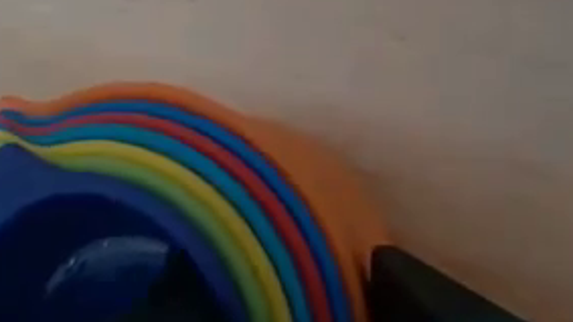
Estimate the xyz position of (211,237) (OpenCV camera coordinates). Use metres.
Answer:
(-0.011, 0.011, 0.091)

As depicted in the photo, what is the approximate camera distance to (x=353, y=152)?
0.474 feet

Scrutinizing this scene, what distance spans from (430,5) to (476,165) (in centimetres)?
3.4

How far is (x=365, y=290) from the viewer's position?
0.107 meters

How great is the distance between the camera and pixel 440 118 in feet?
0.452

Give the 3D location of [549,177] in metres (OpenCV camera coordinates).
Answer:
(0.051, 0.003, 0.130)

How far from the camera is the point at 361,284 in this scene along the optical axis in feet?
0.337

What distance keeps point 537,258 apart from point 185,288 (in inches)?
3.09

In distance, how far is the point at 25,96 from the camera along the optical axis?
17.8cm

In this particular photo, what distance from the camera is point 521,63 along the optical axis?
132 mm

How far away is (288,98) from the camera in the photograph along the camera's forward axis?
150 millimetres

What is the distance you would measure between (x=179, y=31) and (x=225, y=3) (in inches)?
0.55

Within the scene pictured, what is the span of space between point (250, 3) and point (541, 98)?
0.067 meters

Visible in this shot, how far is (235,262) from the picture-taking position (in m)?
0.089

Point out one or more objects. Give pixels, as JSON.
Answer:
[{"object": "nested measuring cups", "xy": [144, 282]}]
